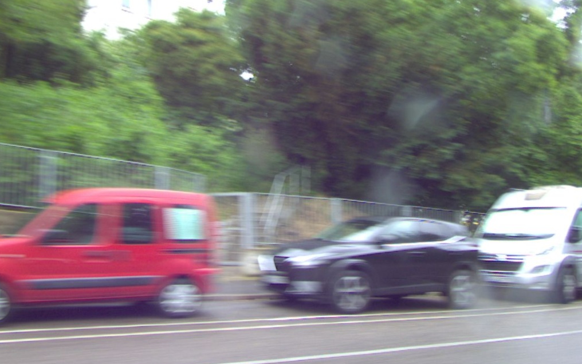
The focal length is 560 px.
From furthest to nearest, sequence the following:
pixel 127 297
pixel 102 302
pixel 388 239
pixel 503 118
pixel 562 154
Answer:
pixel 562 154 → pixel 503 118 → pixel 388 239 → pixel 127 297 → pixel 102 302

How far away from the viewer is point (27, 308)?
7.03 m

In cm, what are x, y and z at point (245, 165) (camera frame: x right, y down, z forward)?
(-147, -49, 1785)

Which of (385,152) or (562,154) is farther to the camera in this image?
(562,154)

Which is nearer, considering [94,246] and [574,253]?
[94,246]

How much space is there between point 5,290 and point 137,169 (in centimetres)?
630

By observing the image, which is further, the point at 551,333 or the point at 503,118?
the point at 503,118

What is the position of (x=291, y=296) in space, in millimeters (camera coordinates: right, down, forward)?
(-6, 1986, 10203)

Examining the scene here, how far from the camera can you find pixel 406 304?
991 centimetres

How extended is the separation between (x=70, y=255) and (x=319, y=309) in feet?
12.6

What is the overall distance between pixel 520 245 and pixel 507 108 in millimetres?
6473

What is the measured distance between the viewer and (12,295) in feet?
21.3

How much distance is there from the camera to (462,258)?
36.4ft

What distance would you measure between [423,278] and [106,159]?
6617mm

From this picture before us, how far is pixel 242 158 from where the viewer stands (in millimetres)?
17885

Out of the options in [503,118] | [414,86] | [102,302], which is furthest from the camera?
[503,118]

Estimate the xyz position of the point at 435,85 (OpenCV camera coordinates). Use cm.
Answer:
(373, -243, 1576)

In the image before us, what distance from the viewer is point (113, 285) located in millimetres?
7286

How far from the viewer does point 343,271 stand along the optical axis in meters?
9.24

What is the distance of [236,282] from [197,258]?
9.26 feet

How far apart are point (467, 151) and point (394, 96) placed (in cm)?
362

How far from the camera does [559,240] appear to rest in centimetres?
1268

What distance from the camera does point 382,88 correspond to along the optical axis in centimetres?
1524
